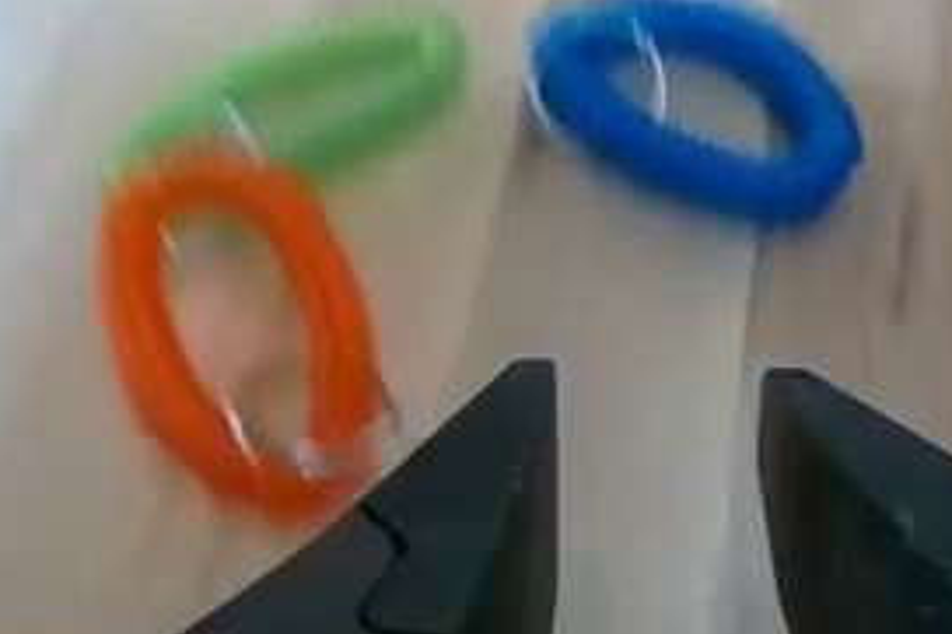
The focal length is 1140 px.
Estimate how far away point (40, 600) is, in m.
0.161
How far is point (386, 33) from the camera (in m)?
0.214
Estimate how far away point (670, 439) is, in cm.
17.1
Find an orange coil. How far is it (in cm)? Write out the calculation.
Position in the image: (211, 176)
Opposite edges: (119, 372), (363, 299)
Apparent size = √((363 − 119)² + (372 − 299)²) = 255 px
True size ≈ 3.8 cm
Distance = focal length × true size ÷ apparent size = 1140 × 3.8 ÷ 255 = 17.0 cm
